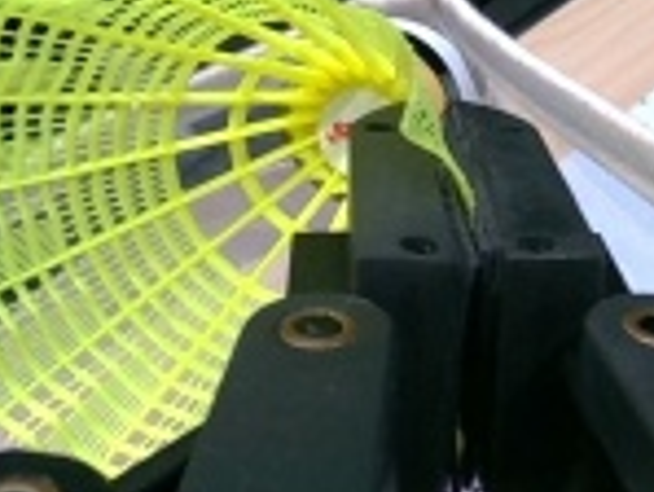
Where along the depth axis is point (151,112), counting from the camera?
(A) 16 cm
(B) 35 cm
(A)
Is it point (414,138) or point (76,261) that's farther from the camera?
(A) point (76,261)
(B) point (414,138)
(A)
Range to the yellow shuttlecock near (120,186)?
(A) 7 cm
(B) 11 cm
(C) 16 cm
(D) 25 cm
(C)
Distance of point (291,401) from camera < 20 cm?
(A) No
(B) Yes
(B)
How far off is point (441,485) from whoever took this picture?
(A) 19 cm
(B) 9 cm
(B)
